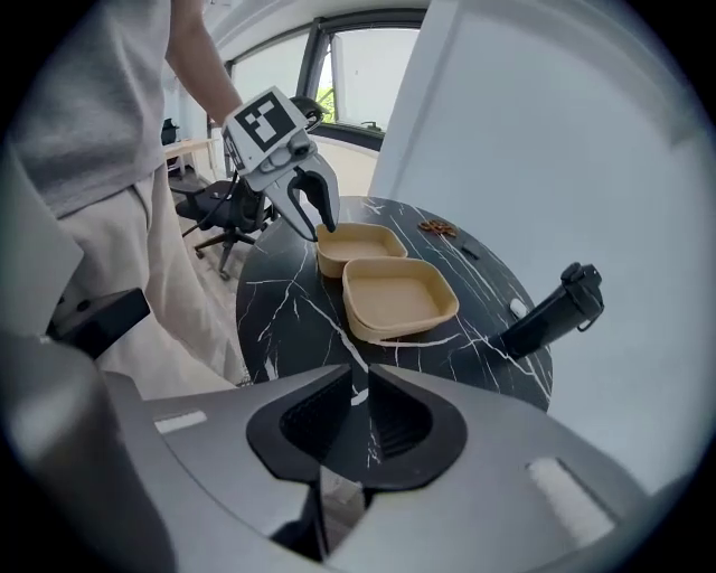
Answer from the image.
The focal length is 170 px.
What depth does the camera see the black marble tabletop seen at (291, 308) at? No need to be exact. 9 in.
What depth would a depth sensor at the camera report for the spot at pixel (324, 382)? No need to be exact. 3 in.
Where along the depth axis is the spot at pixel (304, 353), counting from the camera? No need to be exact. 8 in.
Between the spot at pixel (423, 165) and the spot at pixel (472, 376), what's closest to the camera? The spot at pixel (472, 376).
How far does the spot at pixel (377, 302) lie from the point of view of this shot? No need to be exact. 10 in.
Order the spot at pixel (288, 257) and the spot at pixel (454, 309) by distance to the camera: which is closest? The spot at pixel (454, 309).
